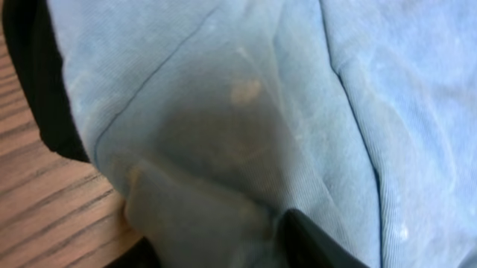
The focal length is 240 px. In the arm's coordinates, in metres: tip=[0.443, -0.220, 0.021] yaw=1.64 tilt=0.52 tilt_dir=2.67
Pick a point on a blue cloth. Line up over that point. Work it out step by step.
Blue cloth: at (262, 107)
Going straight down, the gripper lands at: (235, 221)
Offset right in the image ≈ 0.008 m
Offset up in the image ≈ 0.044 m
Image right, in the arm's axes = (cos(yaw), sin(yaw)) = (cos(1.64), sin(1.64)) = (-0.069, 0.998)
Image up, in the arm's axes = (-sin(yaw), cos(yaw)) = (-0.998, -0.069)
Move = offset right × image right + offset up × image up = 0.008 × (-0.069, 0.998) + 0.044 × (-0.998, -0.069) = (-0.044, 0.005) m
Goal = tip + move = (0.443, -0.220) + (-0.044, 0.005) = (0.399, -0.215) m
Length of the move = √((-0.044)² + 0.005²) = 0.044 m
Lined up before the move (within 0.02 m)? 0.044 ≥ 0.02, so no
